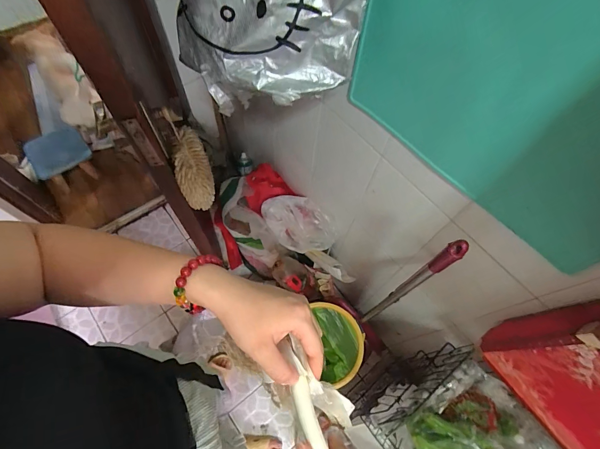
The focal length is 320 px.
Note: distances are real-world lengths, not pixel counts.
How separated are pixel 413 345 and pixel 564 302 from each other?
27.47 inches

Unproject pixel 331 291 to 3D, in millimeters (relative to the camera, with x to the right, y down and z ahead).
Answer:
(129, 272, 1284)

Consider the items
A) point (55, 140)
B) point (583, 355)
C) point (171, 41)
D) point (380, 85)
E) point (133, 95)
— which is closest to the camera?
point (583, 355)

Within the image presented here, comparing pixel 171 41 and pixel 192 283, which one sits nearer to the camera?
pixel 192 283

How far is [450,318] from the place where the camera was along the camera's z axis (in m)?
0.848

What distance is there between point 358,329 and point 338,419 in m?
0.798

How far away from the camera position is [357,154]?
790mm

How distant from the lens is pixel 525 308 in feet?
1.997

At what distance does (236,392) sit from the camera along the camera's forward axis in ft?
4.076

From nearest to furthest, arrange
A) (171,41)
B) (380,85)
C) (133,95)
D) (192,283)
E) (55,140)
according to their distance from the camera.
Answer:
(192,283) < (133,95) < (380,85) < (171,41) < (55,140)

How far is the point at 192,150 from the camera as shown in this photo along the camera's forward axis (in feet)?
2.292

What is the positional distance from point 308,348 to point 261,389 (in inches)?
43.01

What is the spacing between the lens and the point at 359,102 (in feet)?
2.150

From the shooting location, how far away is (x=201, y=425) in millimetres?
407

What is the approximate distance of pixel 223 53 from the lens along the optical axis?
1.717 feet

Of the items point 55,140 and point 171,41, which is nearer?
point 171,41

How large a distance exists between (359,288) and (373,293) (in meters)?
0.077

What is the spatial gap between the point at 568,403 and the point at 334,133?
0.706 m

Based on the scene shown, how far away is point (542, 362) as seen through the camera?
0.511 meters

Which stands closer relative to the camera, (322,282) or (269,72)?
(269,72)

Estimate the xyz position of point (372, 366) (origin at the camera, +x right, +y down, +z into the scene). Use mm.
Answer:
(303, 598, 1327)

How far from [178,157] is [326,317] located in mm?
734

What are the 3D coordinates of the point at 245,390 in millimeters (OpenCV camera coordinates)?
(-213, 656, 1245)
